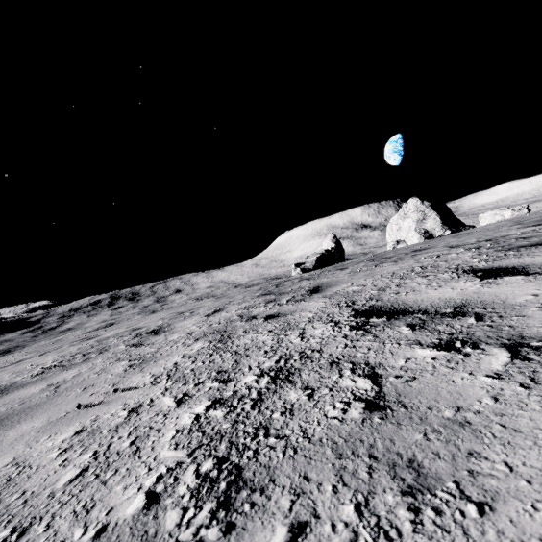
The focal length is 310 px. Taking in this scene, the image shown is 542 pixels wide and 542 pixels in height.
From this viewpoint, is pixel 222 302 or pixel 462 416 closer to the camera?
pixel 462 416

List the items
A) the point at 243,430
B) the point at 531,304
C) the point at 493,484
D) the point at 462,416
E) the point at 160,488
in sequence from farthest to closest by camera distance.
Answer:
the point at 531,304
the point at 243,430
the point at 160,488
the point at 462,416
the point at 493,484

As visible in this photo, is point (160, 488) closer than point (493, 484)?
No

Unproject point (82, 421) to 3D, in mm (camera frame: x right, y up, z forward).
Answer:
(-1061, -851, 1706)

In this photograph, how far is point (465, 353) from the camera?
120 centimetres

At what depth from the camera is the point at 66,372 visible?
3.45 m

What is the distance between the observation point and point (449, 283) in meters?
2.44

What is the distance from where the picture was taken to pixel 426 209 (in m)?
32.4

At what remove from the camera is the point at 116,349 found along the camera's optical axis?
420 cm

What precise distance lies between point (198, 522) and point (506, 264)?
286 cm

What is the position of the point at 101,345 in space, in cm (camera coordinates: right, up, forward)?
(-280, -125, 507)

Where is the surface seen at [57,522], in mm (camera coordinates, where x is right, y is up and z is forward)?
(-630, -744, 884)

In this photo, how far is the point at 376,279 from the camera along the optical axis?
3.81 metres

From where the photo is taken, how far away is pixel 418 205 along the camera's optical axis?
32.9 m

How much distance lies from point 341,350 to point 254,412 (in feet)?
2.08

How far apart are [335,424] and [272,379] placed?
22.9 inches

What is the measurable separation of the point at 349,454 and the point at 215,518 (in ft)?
1.22

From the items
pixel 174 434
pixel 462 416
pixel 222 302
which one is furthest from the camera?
pixel 222 302

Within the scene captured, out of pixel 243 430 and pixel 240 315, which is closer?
pixel 243 430

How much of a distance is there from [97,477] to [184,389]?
0.68 meters

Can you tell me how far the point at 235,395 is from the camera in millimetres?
1442

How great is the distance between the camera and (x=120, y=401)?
187 cm

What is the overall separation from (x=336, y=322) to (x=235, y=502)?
63.7 inches
